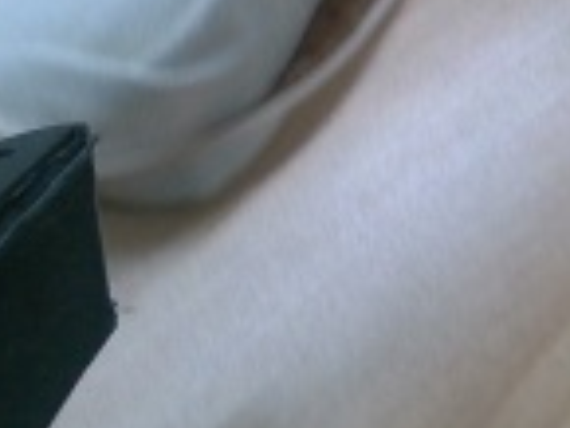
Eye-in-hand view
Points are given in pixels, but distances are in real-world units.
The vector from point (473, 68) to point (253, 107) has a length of 2.0 inches.
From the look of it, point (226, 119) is 7.0 inches from the camera.
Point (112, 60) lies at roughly 6.0 inches from the camera.
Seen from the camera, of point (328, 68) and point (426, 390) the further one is point (328, 68).
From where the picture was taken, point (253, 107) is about 7.1 inches away.
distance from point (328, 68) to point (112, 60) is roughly 2.1 inches
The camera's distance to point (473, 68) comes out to 7.4 inches.
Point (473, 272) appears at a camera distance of 6.7 inches.
